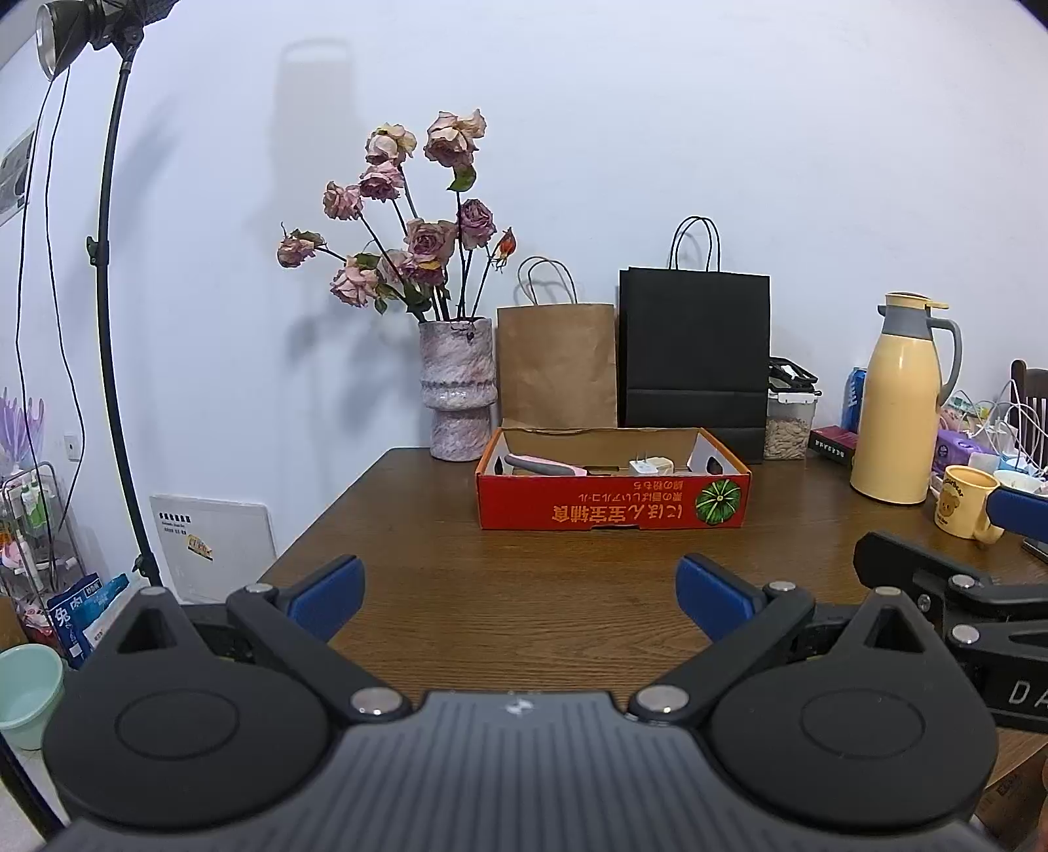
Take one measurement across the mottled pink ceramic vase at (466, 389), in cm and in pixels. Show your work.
True size ≈ 12.4 cm
Opposite edges: (422, 393), (495, 388)
Size in pixels = √((495 − 422)² + (393 − 388)²) = 73 px
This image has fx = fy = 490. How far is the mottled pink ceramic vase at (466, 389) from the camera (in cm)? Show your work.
Distance from the camera = focal length × true size / size in pixels = 490 × 12.4 / 73 = 83.2 cm
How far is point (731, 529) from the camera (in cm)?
55.3
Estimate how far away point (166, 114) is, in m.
0.769
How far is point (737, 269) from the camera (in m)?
0.815
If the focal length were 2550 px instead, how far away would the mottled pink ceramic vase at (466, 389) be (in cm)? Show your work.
Distance from the camera = focal length × true size / size in pixels = 2550 × 12.4 / 73 = 433.2 cm
